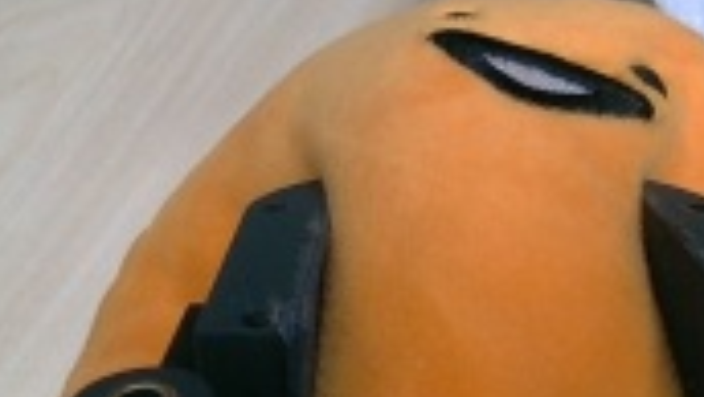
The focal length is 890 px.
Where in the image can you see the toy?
[497, 173]

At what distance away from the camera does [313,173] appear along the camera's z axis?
111 mm

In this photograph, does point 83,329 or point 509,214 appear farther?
point 83,329

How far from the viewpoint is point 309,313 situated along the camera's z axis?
0.274ft

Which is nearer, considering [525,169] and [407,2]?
[525,169]

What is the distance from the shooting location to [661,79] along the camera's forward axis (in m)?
0.13

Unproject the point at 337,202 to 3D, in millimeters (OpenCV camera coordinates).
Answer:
(-1, 0, 98)

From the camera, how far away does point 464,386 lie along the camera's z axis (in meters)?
0.08

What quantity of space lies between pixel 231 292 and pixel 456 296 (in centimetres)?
2.2

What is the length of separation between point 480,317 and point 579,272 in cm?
1.3

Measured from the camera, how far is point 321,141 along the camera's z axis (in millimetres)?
113

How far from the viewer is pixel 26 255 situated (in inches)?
8.32

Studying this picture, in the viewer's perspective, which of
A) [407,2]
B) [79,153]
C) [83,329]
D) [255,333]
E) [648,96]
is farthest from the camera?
[407,2]

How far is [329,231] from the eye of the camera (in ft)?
0.32

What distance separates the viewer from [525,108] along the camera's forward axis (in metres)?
0.11

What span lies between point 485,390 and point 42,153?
178 mm

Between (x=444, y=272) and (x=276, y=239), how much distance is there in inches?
0.67

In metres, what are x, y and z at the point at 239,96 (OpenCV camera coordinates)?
(-0.030, -0.028, 0.244)
